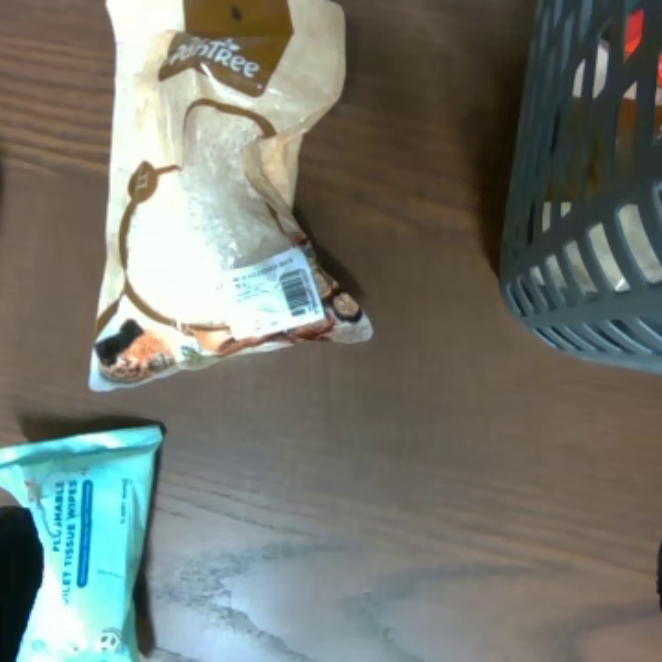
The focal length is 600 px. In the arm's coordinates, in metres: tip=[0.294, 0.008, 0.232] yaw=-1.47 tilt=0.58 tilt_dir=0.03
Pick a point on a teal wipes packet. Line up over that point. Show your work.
Teal wipes packet: pixel (79, 477)
Going straight down, the gripper lands at: (297, 444)
Offset right in the picture ≈ -0.108 m
Offset up in the picture ≈ -0.015 m
Picture right, in the arm's axes = (cos(yaw), sin(yaw)) = (cos(-1.47), sin(-1.47)) = (0.101, -0.995)
Picture up, in the arm's axes = (-sin(yaw), cos(yaw)) = (0.995, 0.101)
Move = offset right × picture right + offset up × picture up = -0.108 × (0.101, -0.995) + (-0.015) × (0.995, 0.101) = (-0.026, 0.106) m
New position = tip + move = (0.294, 0.008) + (-0.026, 0.106) = (0.268, 0.114) m
Length of the move = √((-0.026)² + 0.106²) = 0.109 m
Lined up already (within 0.02 m)? 0.109 ≥ 0.02, so no
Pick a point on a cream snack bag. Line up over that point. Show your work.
Cream snack bag: pixel (217, 287)
Going straight down, the gripper lands at: (297, 444)
Offset right in the picture ≈ -0.044 m
Offset up in the picture ≈ 0.083 m
Picture right, in the arm's axes = (cos(yaw), sin(yaw)) = (cos(-1.47), sin(-1.47)) = (0.101, -0.995)
Picture up, in the arm's axes = (-sin(yaw), cos(yaw)) = (0.995, 0.101)
Move = offset right × picture right + offset up × picture up = -0.044 × (0.101, -0.995) + 0.083 × (0.995, 0.101) = (0.078, 0.052) m
New position = tip + move = (0.294, 0.008) + (0.078, 0.052) = (0.372, 0.060) m
Length of the move = √(0.078² + 0.052²) = 0.094 m
Lined up already (within 0.02 m)? 0.094 ≥ 0.02, so no
